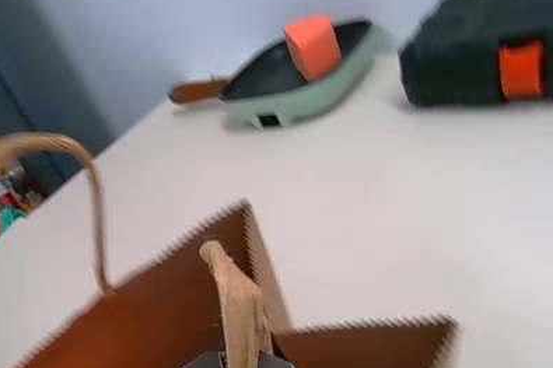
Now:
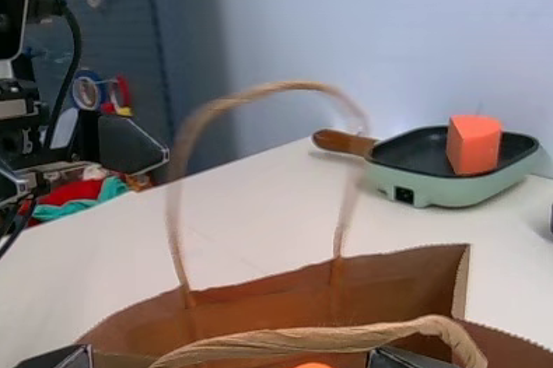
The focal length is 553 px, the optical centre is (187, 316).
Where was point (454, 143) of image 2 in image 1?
[295, 53]
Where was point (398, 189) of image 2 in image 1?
[261, 117]
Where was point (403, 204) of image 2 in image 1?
[273, 129]
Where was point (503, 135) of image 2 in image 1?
[335, 28]
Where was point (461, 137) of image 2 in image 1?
[298, 46]
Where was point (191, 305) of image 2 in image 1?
moved
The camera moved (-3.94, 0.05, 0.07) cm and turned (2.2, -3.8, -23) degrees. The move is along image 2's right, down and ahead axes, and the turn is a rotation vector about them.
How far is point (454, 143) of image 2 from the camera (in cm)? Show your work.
Match in image 1: (295, 53)
Lens distortion: small
Without the rotation = (295, 53) rotated by (-2.2, 3.8, 23) degrees = (422, 143)
Parallax in x = 422 - 454 = -32 px
Pixels from centre = 422 - 187 = 235 px
Depth = (focal length * move right - pixels from centre * move ahead) / parallax = (553 * (-3.94) - 235 * 0.07) / (-32) = (-2178.82 - 16.45) / (-32) = -2195.27 / (-32) = 68.6 cm
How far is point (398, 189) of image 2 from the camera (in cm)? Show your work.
Match in image 1: (261, 117)
Lens distortion: small
Without the rotation = (261, 117) rotated by (-2.2, 3.8, 23) degrees = (365, 189)
Parallax in x = 365 - 398 = -33 px
Pixels from centre = 365 - 187 = 178 px
Depth = (focal length * move right - pixels from centre * move ahead) / parallax = (553 * (-3.94) - 178 * 0.07) / (-33) = (-2178.82 - 12.46) / (-33) = -2191.28 / (-33) = 66.4 cm
